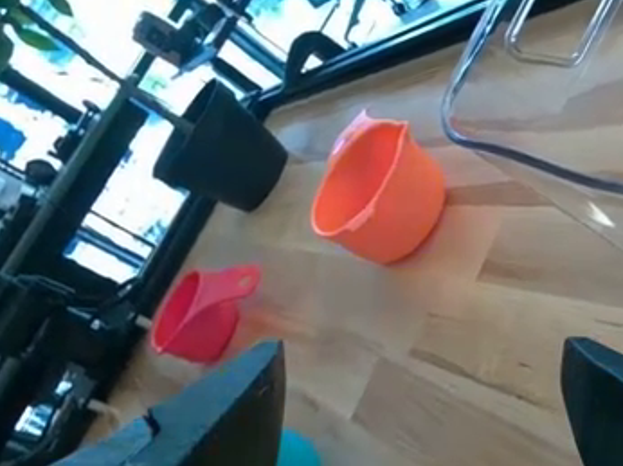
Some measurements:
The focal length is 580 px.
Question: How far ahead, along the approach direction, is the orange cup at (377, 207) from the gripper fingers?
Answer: ~206 mm.

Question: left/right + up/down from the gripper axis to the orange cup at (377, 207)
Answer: Left by 9 mm; down by 26 mm.

